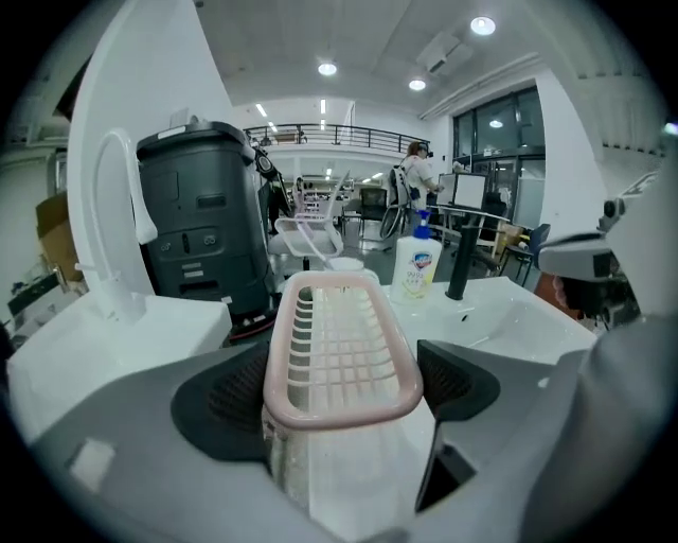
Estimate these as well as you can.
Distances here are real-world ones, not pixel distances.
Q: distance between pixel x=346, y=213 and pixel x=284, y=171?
3.515 m.

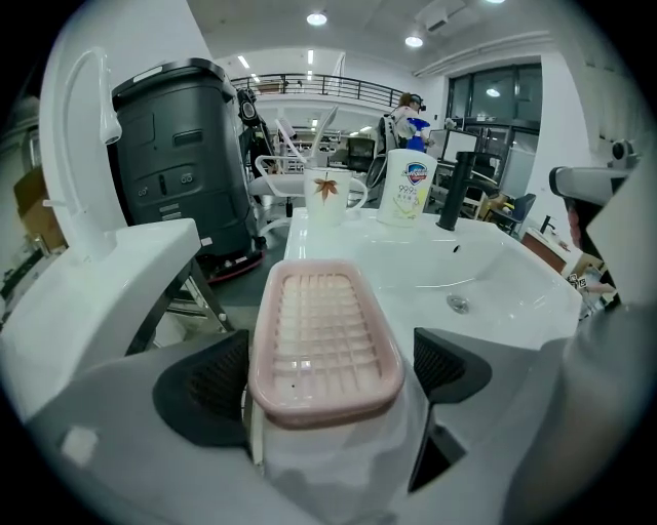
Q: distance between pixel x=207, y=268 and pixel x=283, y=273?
0.777 m.

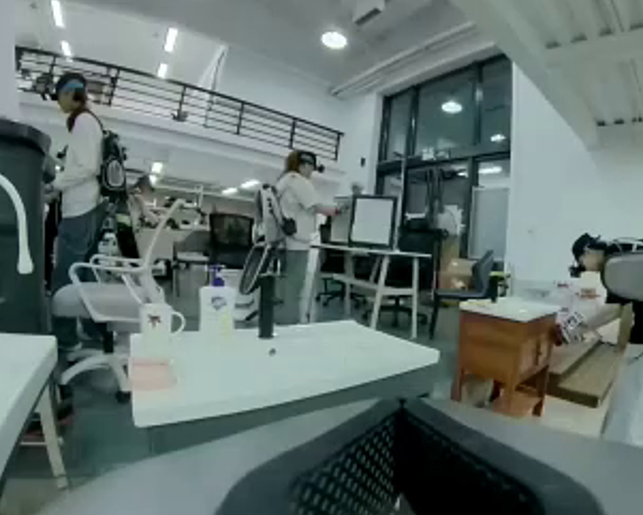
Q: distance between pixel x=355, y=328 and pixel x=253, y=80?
6.787 m.

